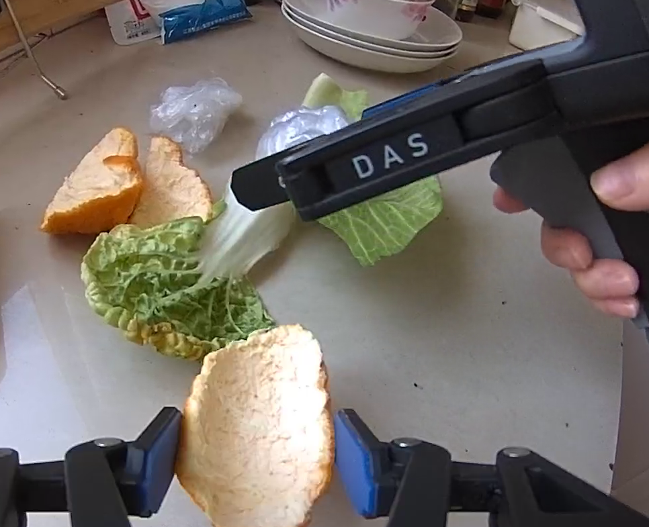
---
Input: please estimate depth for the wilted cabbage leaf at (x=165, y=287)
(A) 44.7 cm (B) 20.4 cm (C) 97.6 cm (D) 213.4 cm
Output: B
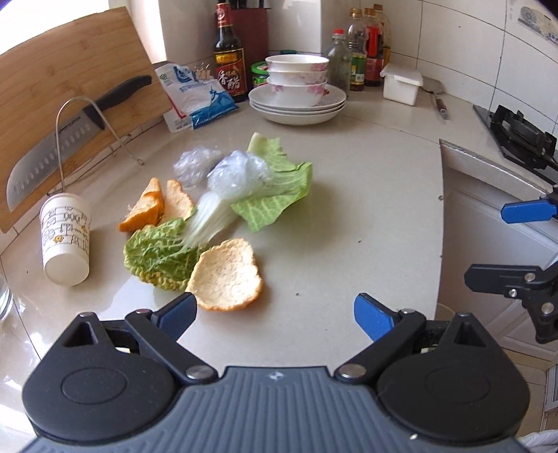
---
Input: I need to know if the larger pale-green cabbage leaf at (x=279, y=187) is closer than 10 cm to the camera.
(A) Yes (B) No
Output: B
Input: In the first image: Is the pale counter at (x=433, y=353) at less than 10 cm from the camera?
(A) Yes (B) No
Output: B
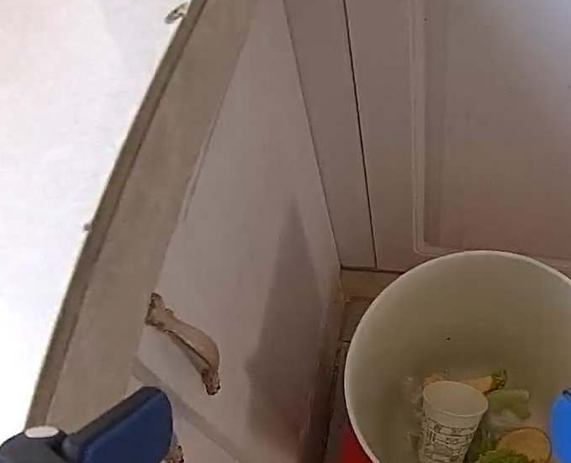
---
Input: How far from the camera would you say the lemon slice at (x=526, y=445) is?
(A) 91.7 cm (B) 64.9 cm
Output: B
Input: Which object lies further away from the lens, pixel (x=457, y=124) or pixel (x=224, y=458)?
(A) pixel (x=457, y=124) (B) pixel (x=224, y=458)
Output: A
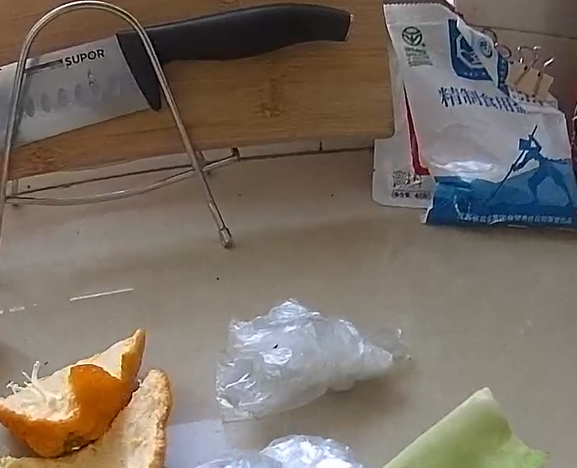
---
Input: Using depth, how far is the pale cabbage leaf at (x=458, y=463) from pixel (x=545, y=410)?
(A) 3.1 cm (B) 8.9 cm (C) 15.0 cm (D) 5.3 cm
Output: B
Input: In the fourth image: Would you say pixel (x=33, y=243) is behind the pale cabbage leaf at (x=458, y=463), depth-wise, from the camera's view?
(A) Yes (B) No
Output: A
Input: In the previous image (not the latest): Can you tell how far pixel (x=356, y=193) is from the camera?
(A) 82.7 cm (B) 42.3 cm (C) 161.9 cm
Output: A
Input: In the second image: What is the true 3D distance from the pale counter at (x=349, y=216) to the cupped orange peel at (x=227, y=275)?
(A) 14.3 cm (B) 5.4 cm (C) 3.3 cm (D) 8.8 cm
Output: A
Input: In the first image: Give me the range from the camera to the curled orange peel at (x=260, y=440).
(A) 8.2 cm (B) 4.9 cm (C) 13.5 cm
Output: C
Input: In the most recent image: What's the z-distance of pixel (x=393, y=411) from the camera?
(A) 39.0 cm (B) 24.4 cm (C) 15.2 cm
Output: B
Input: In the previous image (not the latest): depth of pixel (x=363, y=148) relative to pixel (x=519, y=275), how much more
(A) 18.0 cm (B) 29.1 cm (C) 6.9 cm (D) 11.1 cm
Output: A
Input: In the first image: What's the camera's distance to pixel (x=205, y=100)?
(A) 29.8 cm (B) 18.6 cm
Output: A
